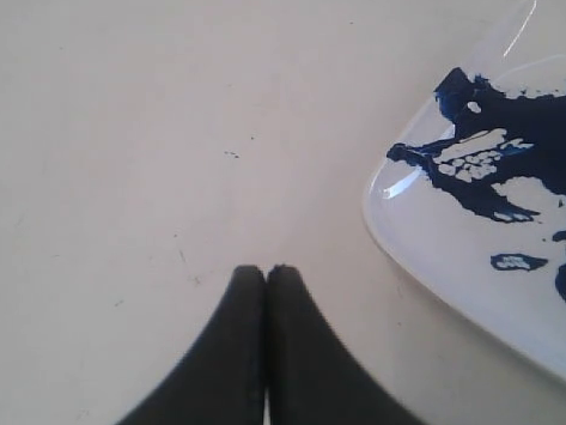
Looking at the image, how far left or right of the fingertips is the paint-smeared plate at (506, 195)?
11.7 cm to the right to line up with the paint-smeared plate at (506, 195).
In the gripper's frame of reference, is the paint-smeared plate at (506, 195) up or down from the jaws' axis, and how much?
The TCP, moving up or down in the end effector's frame to center on the paint-smeared plate at (506, 195), needs to go 4.8 cm down.
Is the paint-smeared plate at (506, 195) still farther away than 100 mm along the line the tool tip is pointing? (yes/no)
yes
